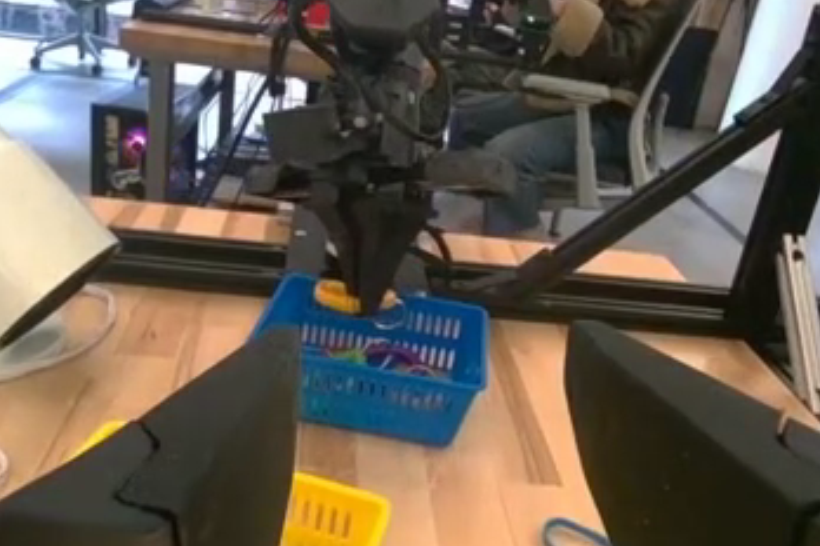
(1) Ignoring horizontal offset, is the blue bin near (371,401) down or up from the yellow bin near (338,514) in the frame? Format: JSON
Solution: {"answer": "up"}
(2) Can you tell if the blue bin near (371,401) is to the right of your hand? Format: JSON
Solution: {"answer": false}
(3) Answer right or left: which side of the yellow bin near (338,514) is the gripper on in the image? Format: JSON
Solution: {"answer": "right"}
